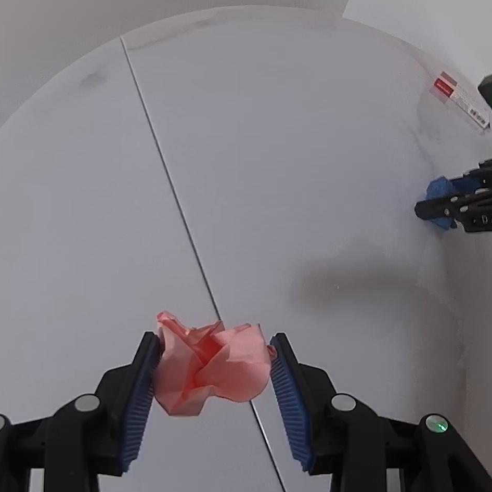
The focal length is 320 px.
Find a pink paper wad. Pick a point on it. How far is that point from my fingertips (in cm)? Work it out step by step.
Where the fingertips would meet: at (213, 350), depth ≈ 13.1 cm
Pink paper wad: at (203, 362), depth ≈ 10.5 cm
Forward = object depth − fingertip depth = 10.5 − 13.1 = -2.6 cm
Right of the fingertips ≈ -0.3 cm
Down from the fingertips ≈ -0.3 cm
Straight-line distance = √(forward² + right² + down²) = √((-2.6)² + (-0.3)² + (-0.3)²) = 2.6 cm
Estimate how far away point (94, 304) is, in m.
0.198
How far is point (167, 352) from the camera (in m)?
0.107
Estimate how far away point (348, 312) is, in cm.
21.9
